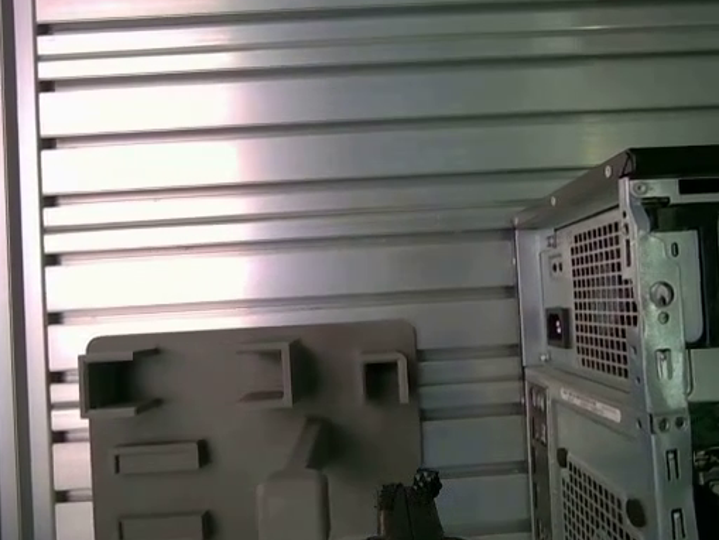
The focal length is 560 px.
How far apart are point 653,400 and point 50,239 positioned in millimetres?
373

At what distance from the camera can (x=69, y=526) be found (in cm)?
36.8

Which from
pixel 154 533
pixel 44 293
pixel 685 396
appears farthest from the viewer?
pixel 44 293

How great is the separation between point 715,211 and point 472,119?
0.201 metres

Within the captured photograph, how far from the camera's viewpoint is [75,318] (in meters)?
0.380

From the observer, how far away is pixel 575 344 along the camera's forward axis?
1.020 feet

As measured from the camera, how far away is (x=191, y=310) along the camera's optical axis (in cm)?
38.0

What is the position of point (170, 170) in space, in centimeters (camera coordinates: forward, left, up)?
(38.6, 12.9, 6.8)

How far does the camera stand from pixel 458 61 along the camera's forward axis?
0.390m

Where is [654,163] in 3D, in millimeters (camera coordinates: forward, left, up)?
(212, -113, 41)

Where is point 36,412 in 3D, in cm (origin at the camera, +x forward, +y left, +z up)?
(37.4, 21.7, -9.5)

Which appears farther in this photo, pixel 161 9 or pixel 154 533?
pixel 161 9

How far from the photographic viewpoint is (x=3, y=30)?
39.1 cm

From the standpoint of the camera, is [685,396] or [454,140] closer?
[685,396]

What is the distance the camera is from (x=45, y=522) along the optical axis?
0.369 metres

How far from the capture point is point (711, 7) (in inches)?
15.47

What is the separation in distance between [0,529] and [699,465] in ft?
1.519

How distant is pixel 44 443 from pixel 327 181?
10.20 inches

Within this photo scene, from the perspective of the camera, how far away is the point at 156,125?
1.271ft

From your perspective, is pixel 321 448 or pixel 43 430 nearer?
pixel 321 448

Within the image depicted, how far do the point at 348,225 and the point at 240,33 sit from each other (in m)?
0.153

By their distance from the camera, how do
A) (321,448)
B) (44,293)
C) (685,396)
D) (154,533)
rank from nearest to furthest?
1. (685,396)
2. (321,448)
3. (154,533)
4. (44,293)

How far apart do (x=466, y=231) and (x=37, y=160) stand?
0.297 meters
